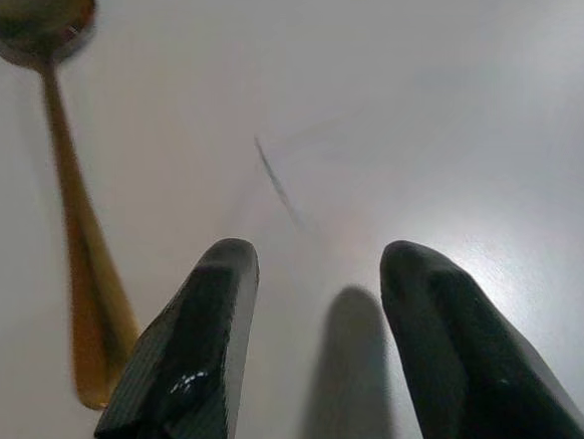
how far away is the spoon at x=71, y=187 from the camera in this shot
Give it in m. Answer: 0.128 meters, roughly.
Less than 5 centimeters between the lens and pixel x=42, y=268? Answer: nope
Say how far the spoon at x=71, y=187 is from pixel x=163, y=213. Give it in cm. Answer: About 3.1 centimeters apart.
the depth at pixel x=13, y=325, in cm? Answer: It's about 10.8 centimeters away.
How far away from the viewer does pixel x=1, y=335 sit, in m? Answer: Roughly 0.107 meters from the viewpoint.
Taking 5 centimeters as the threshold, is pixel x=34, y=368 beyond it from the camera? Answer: yep
